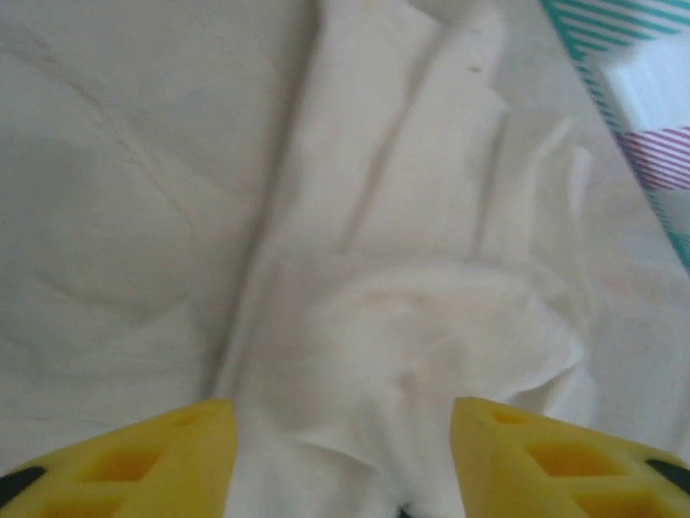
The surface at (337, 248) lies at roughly 18.2 centimetres from the camera.
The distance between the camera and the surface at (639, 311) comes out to 38.6 centimetres.
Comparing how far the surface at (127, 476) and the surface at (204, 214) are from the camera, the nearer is the surface at (127, 476).
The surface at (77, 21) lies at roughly 11.9 centimetres from the camera.
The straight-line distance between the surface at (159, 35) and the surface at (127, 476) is 12.4 centimetres.
